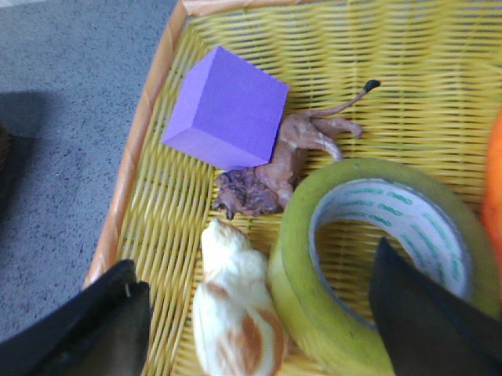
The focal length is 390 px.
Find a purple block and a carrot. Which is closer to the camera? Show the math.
Purple block: pixel (227, 113), depth: about 24.5 cm
Carrot: pixel (492, 200), depth: about 22.1 cm
Depths: 22.1 < 24.5
Closer: carrot
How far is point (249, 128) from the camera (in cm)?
25.5
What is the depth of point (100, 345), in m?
0.09
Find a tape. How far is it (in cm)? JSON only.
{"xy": [384, 193], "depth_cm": 21.9}
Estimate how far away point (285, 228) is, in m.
0.20
